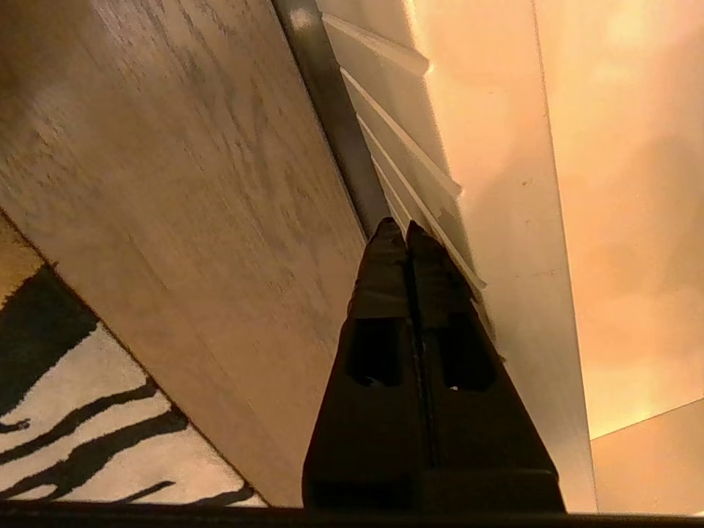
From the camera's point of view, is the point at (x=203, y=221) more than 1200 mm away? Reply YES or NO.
NO
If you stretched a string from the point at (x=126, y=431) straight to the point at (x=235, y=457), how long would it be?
16.0 cm
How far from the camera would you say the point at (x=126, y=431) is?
63.7 cm
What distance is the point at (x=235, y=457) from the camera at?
71.0 cm
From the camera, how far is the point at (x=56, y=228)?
49.5 cm
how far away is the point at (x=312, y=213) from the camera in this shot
54.4 cm
